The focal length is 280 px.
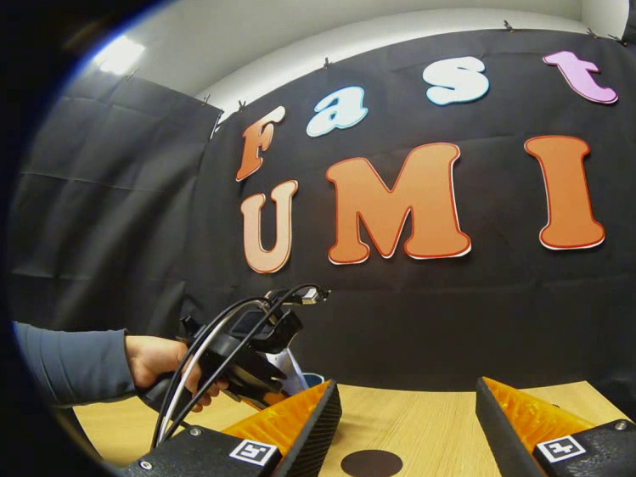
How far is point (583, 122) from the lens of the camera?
334 mm

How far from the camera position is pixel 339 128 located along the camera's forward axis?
76.4 centimetres

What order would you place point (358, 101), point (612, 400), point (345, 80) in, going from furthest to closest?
point (345, 80), point (358, 101), point (612, 400)

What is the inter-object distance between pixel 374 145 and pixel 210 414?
819 millimetres

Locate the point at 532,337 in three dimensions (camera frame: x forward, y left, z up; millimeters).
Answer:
(386, -419, -226)

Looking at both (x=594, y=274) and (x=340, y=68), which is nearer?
(x=594, y=274)

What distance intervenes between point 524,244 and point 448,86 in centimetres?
51.2

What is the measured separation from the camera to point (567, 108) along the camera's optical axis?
360mm

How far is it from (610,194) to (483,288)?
14.70 inches

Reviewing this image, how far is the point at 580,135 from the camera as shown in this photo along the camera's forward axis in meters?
0.342

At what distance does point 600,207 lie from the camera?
12.32 inches

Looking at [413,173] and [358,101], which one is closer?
[413,173]

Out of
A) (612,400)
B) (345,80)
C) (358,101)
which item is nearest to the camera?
(612,400)

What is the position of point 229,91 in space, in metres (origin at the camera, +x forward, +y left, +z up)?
(1.301, 0.593, 0.950)

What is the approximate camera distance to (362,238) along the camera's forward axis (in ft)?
2.171

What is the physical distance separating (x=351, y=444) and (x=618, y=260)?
2.117 ft

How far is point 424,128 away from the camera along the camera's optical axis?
58.6cm

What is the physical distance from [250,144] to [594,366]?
137.7 centimetres

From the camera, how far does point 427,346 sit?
0.528 m

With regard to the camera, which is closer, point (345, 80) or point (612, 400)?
point (612, 400)

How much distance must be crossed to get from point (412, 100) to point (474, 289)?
578 millimetres

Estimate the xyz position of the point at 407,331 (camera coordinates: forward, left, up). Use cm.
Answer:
(56.2, -19.5, -24.1)

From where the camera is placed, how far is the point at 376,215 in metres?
0.635
